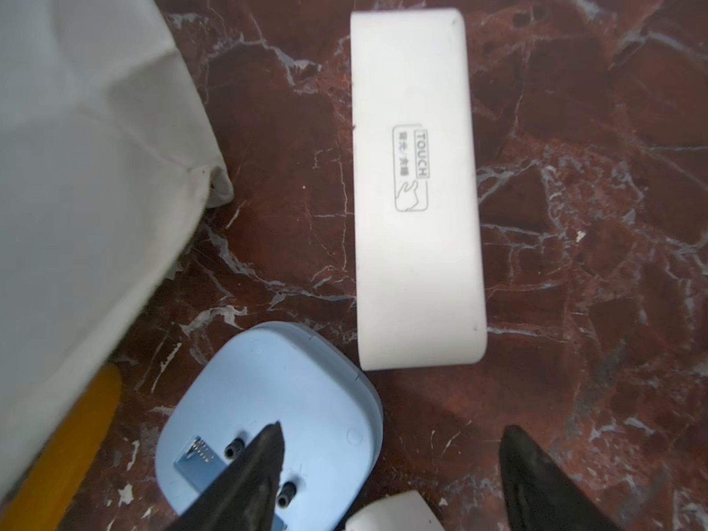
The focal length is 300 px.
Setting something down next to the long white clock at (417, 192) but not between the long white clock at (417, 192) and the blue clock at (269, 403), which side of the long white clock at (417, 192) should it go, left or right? Right.
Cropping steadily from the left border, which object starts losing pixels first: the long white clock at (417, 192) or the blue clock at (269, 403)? The blue clock.
